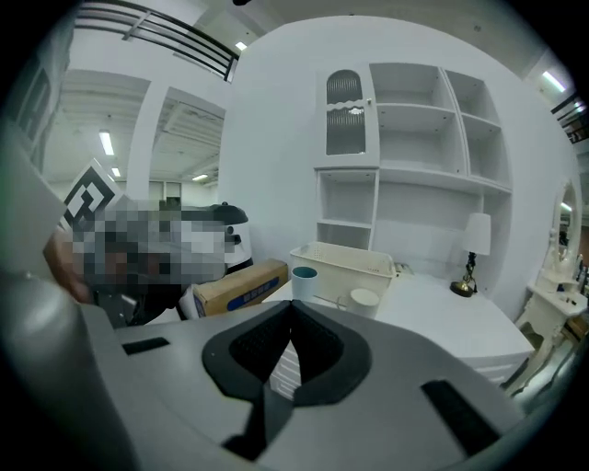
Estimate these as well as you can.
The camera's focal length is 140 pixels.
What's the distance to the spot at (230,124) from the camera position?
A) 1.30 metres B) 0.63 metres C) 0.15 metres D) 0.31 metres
A
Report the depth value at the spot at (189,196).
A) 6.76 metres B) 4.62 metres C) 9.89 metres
B
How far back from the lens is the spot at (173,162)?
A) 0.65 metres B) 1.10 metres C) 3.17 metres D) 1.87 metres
C
